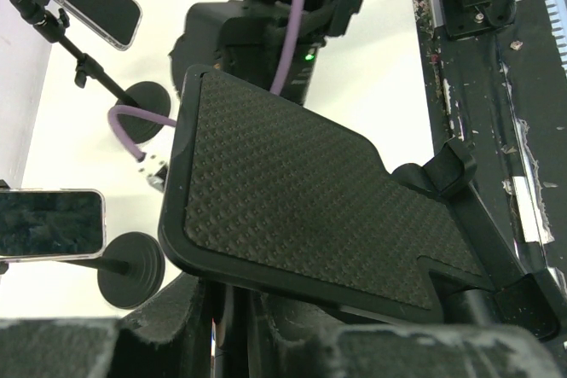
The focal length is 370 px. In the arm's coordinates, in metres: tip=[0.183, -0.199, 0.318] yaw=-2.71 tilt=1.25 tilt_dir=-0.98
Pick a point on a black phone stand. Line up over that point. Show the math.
Black phone stand: pixel (130, 264)
Spot straight below the gripper: (350, 302)
Offset right in the image ≈ -0.296 m
Offset up in the image ≈ 0.063 m
Image right, in the arm's axes = (cos(yaw), sin(yaw)) = (cos(-2.71), sin(-2.71)) = (-0.908, -0.418)
Image up, in the arm's axes = (-sin(yaw), cos(yaw)) = (0.418, -0.908)
Move = offset right · image right + offset up · image up = -0.296 · (-0.908, -0.418) + 0.063 · (0.418, -0.908) = (0.295, 0.067) m
New position = tip + move = (0.183, -0.199) + (0.295, 0.067) = (0.478, -0.132) m
Distance to move = √(0.295² + 0.067²) = 0.303 m
Lined up before moving (within 0.02 m)? 0.303 ≥ 0.02, so no
